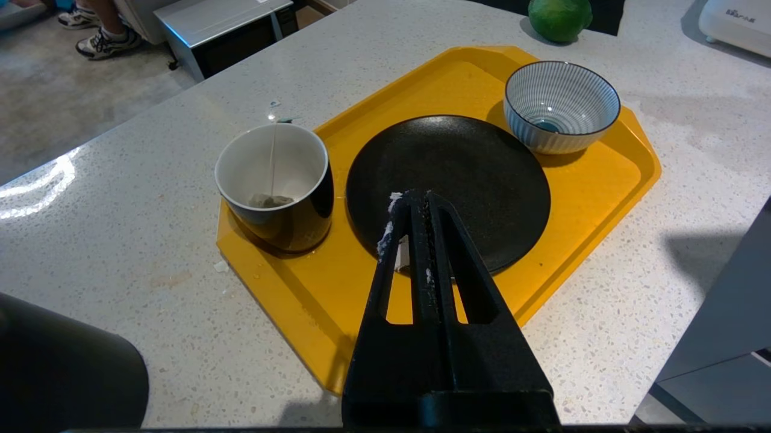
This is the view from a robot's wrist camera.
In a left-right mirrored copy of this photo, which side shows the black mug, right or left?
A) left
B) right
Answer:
B
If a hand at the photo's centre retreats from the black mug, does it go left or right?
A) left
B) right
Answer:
B
